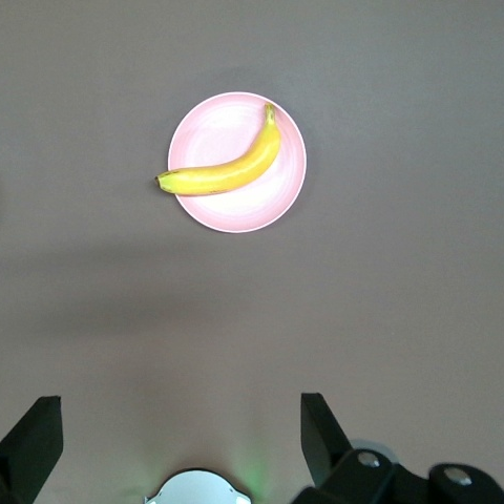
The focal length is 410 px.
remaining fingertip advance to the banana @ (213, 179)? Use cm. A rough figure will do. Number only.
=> 42
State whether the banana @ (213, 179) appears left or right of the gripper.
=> right
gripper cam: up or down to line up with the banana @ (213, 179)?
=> up
